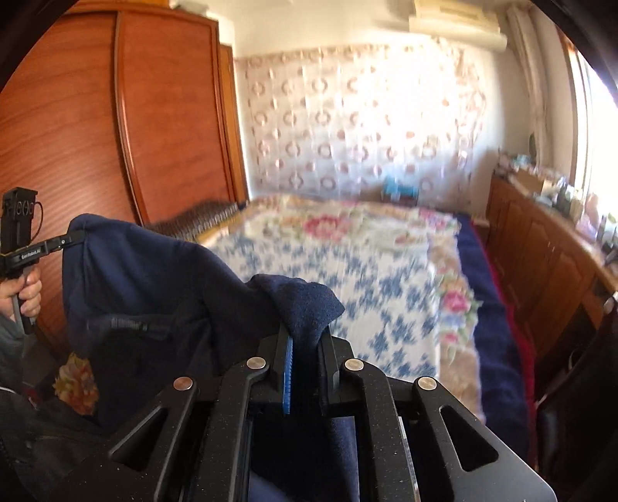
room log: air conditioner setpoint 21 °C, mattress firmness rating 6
Q1. Is the point at (x=144, y=272) less than 31 centimeters out from the lens? Reply YES or NO.
A1. YES

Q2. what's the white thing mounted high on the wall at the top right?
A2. It's a wall-mounted air conditioner.

Q3. How far does the point at (x=429, y=171) lie from the point of view of this shot?
A3. 178.3 centimeters

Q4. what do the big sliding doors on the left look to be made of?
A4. They look like reddish-brown wood.

Q5. How far does the point at (x=312, y=289) lie from the point of view of this shot?
A5. 11.5 centimeters

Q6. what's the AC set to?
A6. 21 °C

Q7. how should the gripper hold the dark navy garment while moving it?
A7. firmly, without snagging or dragging it

Q8. camera to the bed at (x=347, y=270) distance pls
A8. 47.6 centimeters

